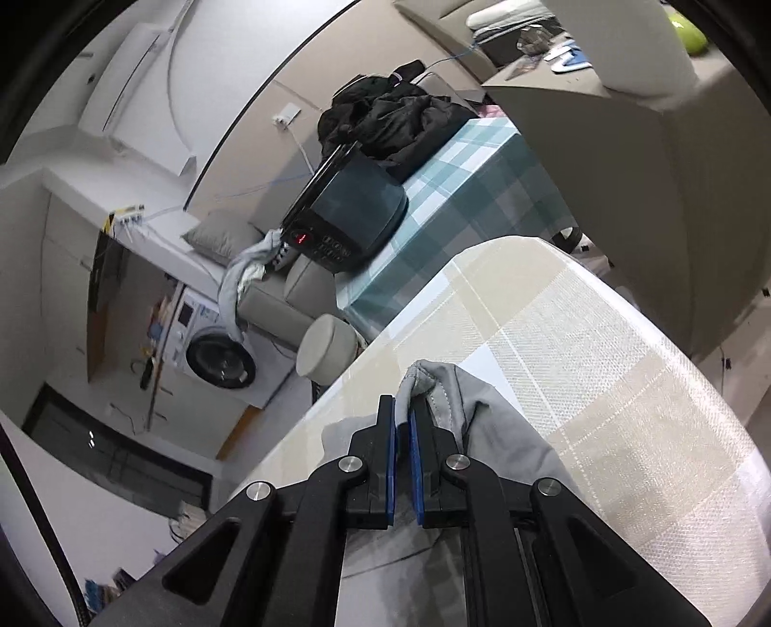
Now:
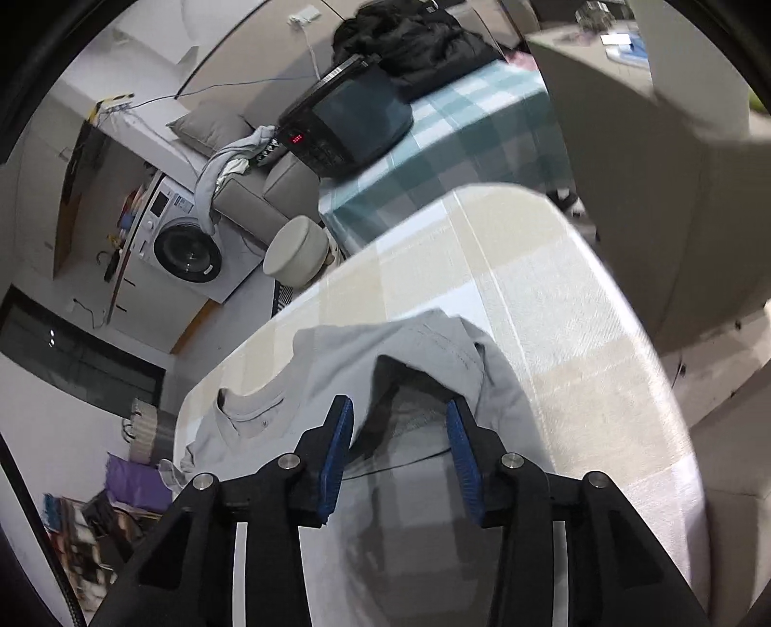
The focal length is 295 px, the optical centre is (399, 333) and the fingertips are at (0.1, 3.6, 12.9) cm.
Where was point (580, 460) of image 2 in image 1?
[632, 501]
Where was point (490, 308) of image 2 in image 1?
[506, 367]
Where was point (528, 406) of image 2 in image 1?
[559, 460]
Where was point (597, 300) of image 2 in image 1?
[613, 324]
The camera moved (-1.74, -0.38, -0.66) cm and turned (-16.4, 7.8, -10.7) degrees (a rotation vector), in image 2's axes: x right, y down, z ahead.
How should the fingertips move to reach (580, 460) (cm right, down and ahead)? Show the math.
Same point in image 1: (632, 501)
Lens distortion: too large to triangulate
Depth ≈ 11.5 cm
Right of the camera ≈ 8.9 cm
Down from the camera ≈ 6.2 cm
Offset = (right, down, depth) - fingertips = (8.9, 6.2, 11.5) - (0.1, 3.6, 12.9) = (8.8, 2.6, -1.4) cm
If I closed now, would that point be between the fingertips? no
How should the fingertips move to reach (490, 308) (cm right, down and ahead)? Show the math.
Same point in image 1: (506, 367)
Lens distortion: too large to triangulate
Depth ≈ 18.4 cm
Right of the camera = (x - centre x) * depth / focal length = (490 - 399) * 18.4 / 295 = 5.7 cm
Down from the camera = (y - centre y) * depth / focal length = (308 - 333) * 18.4 / 295 = -1.6 cm
Offset = (right, down, depth) - fingertips = (5.7, -1.6, 18.4) - (0.1, 3.6, 12.9) = (5.6, -5.2, 5.5) cm
If I closed now, would that point be between the fingertips? no
